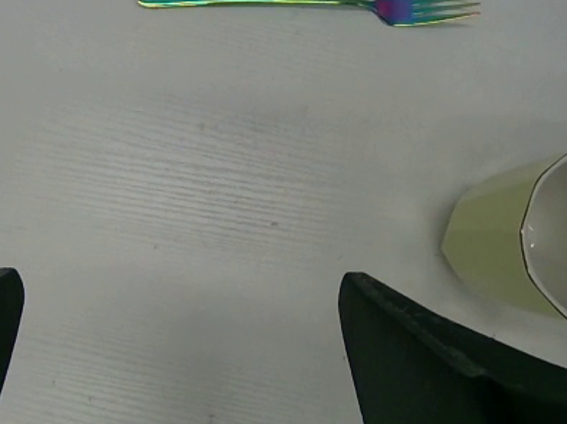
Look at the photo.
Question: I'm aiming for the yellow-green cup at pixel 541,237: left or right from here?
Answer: From what I can see, right.

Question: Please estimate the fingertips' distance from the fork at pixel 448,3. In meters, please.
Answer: 0.31 meters away.

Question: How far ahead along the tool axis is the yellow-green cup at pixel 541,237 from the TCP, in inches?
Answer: 5 inches forward.

